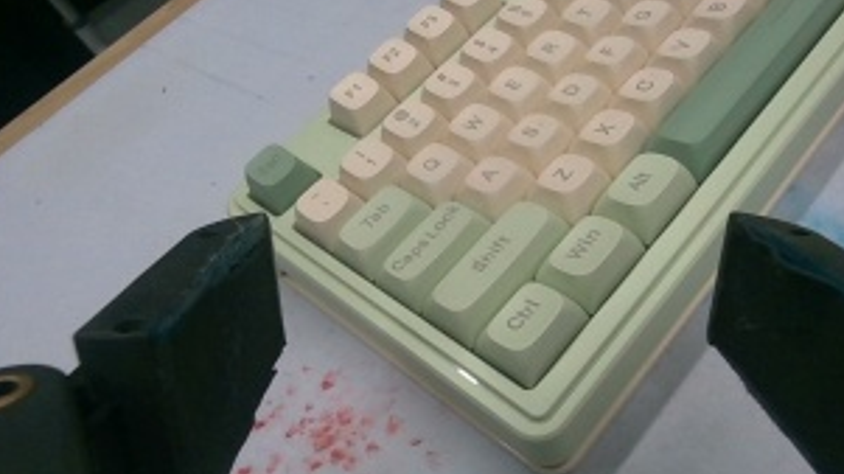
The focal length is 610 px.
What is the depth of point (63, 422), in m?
0.065
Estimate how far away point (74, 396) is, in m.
0.071
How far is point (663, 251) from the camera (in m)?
0.147
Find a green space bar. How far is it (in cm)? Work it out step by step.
Position in the image: (702, 127)
Edges: (744, 35), (790, 72)
Size in the image = sqrt((790 - 744)^2 + (72 - 35)^2) = 59 px
Actual size: about 1.6 cm
Depth = focal length * actual size / size in the image = 610 * 1.6 / 59 = 16.5 cm
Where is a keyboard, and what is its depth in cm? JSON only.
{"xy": [598, 102], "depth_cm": 17.6}
